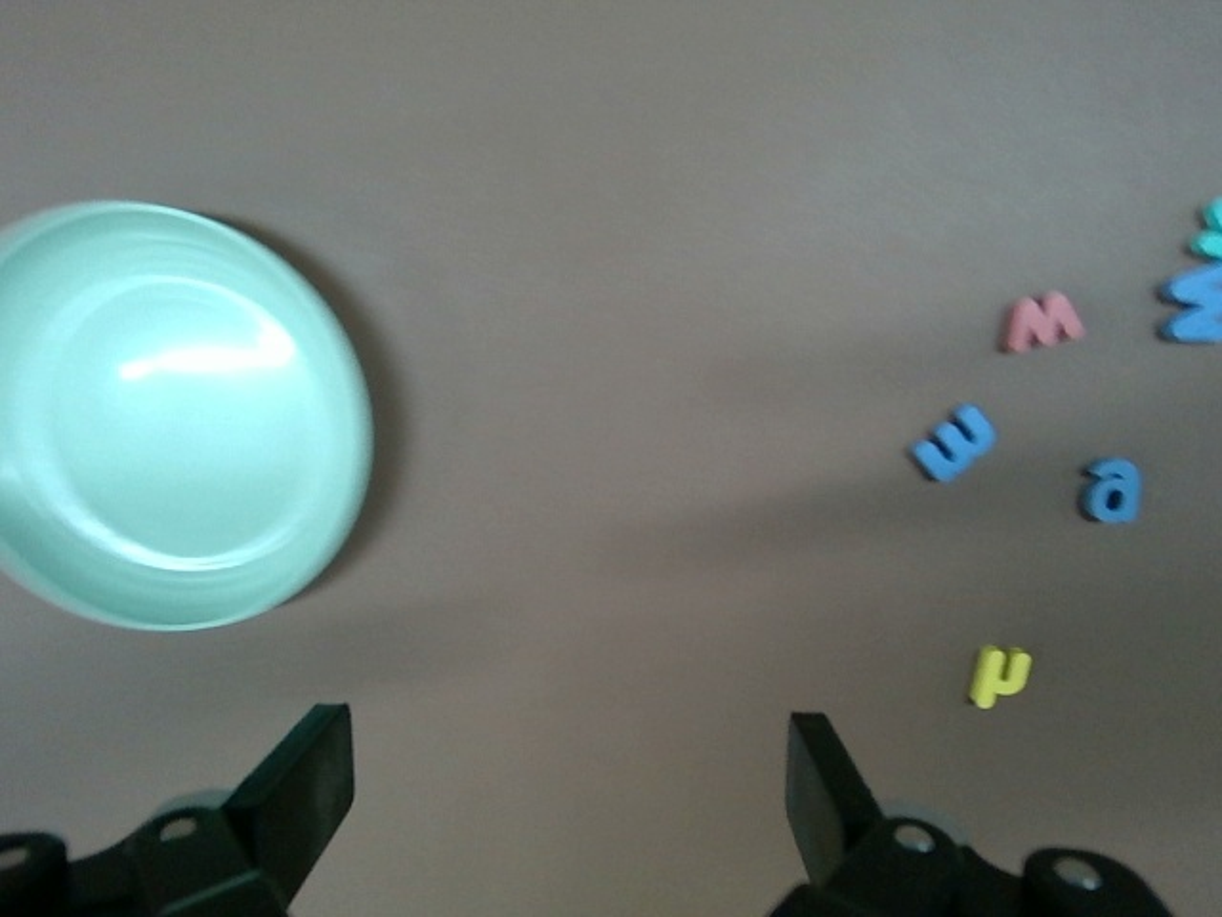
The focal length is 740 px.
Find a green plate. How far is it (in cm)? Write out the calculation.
Position in the image: (188, 430)
Edges: (186, 213), (186, 629)
Apparent size = 629 - 213 = 416 px
Real size ≈ 19.5 cm
Distance = focal length · real size / apparent size = 740 · 19.5 / 416 = 34.7 cm
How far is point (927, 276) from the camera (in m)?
0.362
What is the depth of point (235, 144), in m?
0.343
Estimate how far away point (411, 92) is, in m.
0.341
